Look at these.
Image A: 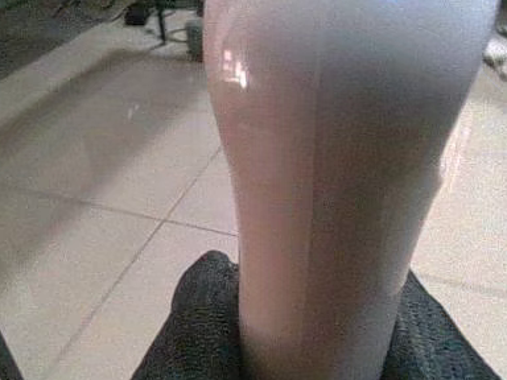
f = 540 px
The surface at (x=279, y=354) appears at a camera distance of 6 centimetres.
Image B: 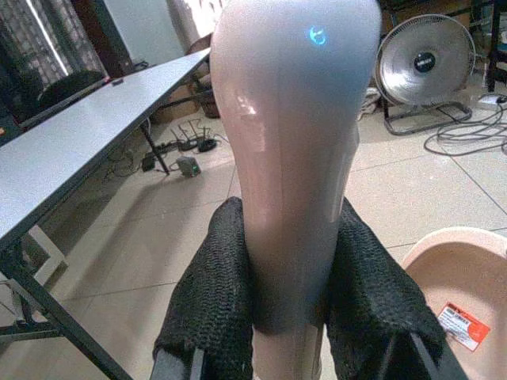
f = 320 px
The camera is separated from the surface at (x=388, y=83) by 145 centimetres.
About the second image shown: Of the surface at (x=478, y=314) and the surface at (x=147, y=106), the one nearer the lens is the surface at (x=478, y=314).
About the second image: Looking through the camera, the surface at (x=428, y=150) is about 132 centimetres away.
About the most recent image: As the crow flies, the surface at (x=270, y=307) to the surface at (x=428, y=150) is 145 centimetres.
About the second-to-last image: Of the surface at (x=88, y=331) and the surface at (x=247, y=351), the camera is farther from the surface at (x=88, y=331).
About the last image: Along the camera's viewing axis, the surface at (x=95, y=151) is 70 centimetres out.
